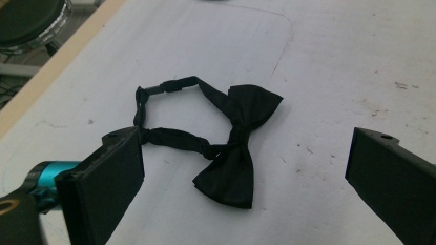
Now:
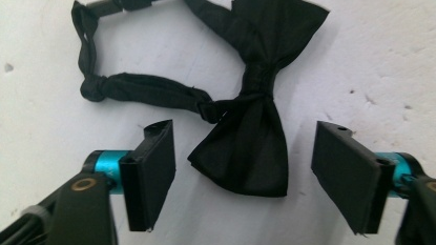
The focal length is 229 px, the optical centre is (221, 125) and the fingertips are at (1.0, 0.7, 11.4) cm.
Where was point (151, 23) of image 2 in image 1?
[180, 100]
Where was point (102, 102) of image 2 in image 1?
[144, 145]
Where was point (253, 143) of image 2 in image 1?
[232, 172]
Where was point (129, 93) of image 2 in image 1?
[162, 139]
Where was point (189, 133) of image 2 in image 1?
[196, 167]
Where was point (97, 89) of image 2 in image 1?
[143, 137]
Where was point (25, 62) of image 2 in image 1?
[100, 119]
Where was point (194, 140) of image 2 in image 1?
[198, 171]
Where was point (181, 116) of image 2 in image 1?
[191, 155]
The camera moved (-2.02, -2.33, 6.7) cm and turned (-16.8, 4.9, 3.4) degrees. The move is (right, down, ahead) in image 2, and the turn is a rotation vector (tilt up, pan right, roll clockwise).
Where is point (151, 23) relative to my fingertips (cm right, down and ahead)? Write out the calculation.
Match in image 1: (180, 100)
Lens distortion: small
With the camera's turn undone = (180, 100) rotated by (16.8, -4.9, -3.4) degrees = (151, 30)
Parallax in y = 30 − 23 = 7 px, too small to triangulate
Depth ≈ 13.4 cm
Right of the camera = (x − centre x) × depth / focal length = (151 − 221) × 13.4 / 229 = -4.1 cm
Down from the camera = (y − centre y) × depth / focal length = (23 − 125) × 13.4 / 229 = -6.0 cm
From the fingertips = (right, down, depth) − fingertips = (-4.1, -6.0, 13.4) − (1.0, 0.7, 11.4) = (-5.1, -6.7, 2.0) cm
Would the fingertips close on that exact spot? no
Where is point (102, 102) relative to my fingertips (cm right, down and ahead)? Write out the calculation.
Match in image 1: (144, 145)
Lens distortion: small
With the camera's turn undone = (144, 145) rotated by (16.8, -4.9, -3.4) degrees = (119, 82)
Parallax in y = 82 − 102 = -20 px
Pixels from centre = 82 − 125 = -43 px
Depth = (focal length × move down − pixels from centre × move ahead) / parallax = (229 × (-2.33) − (-43) × 6.7) / (-20) = (-533.57 − (-288.1)) / (-20) = -245.47 / (-20) = 12.3 cm
Right of the camera = (x − centre x) × depth / focal length = (102 − 221) × 12.3 / 229 = -6.4 cm
Down from the camera = (y − centre y) × depth / focal length = (102 − 125) × 12.3 / 229 = -1.2 cm
From the fingertips = (right, down, depth) − fingertips = (-6.4, -1.2, 12.3) − (1.0, 0.7, 11.4) = (-7.4, -1.9, 0.9) cm
Would the fingertips close on that exact spot? no
